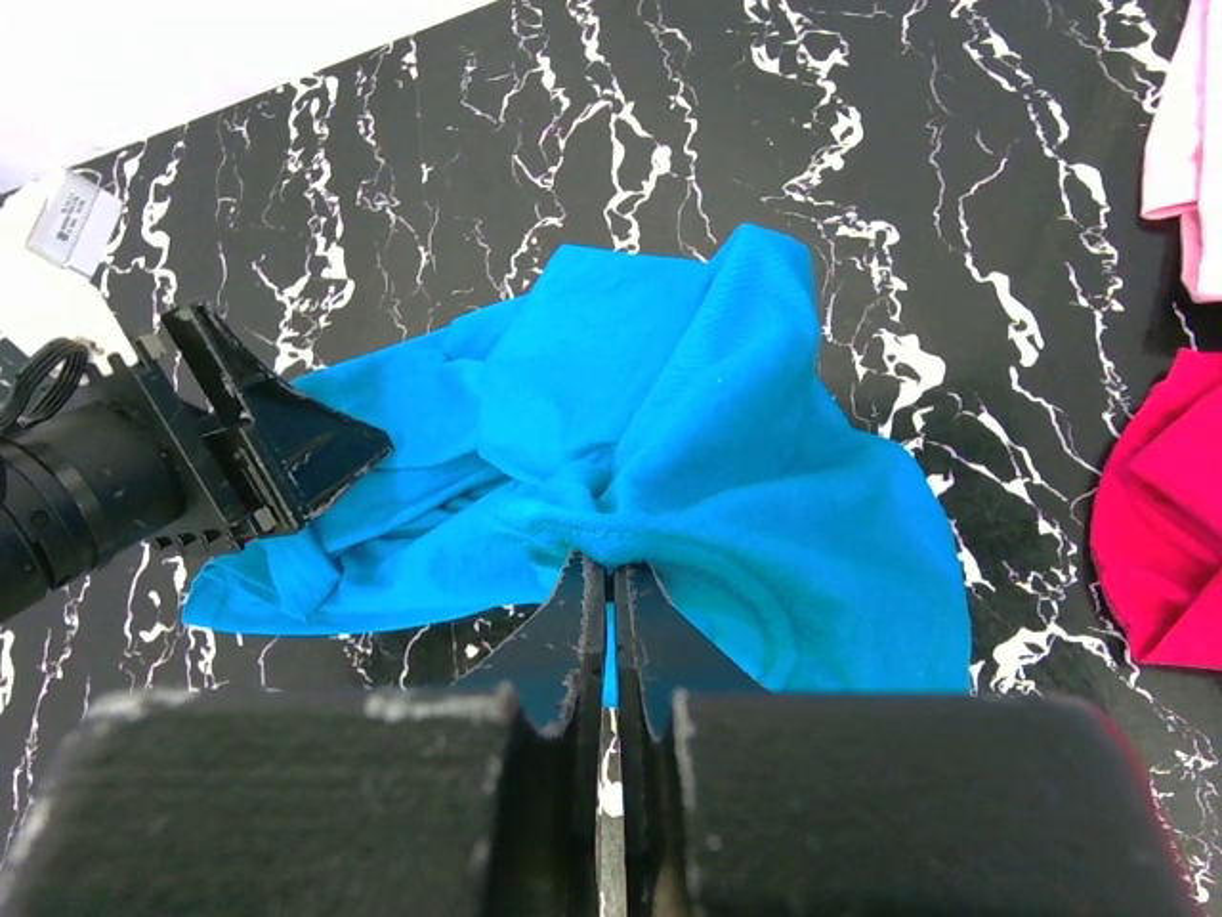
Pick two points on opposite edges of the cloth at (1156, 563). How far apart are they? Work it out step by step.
Actual size ≈ 11.6 cm
Edge pixels: (1156, 386), (1156, 663)
Apparent size = 663 - 386 = 277 px
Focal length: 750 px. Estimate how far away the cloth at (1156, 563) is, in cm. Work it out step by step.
Distance from the camera = focal length · actual size / apparent size = 750 · 11.6 / 277 = 31.4 cm
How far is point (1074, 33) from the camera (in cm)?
39.7
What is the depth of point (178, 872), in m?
0.03
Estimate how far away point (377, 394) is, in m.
0.41
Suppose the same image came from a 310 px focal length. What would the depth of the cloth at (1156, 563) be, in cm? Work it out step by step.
Distance from the camera = focal length · actual size / apparent size = 310 · 11.6 / 277 = 13.0 cm
